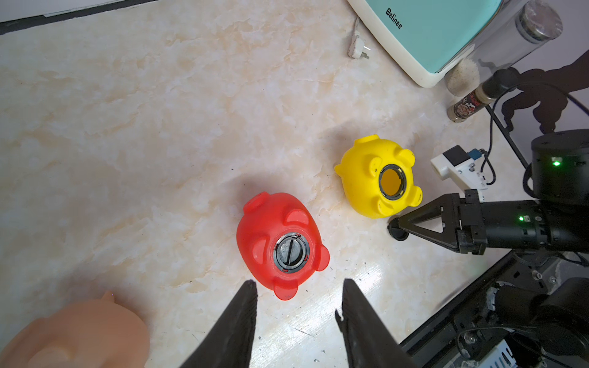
Not the length, the width: how wide is the red piggy bank at (283, 251)? (Unit: inches) Round it.
Answer:
4
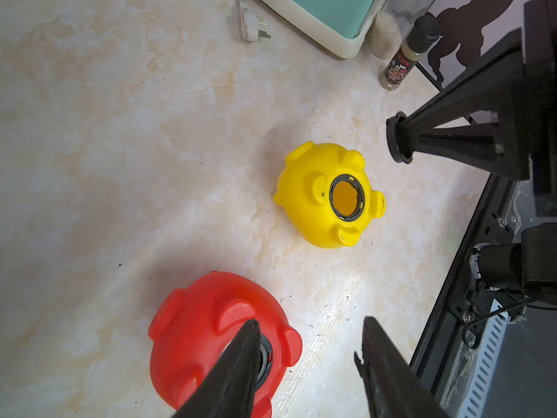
Not the length, the width: how wide is the yellow piggy bank at (325, 195)? (Unit: inches) Round it.
Answer:
4
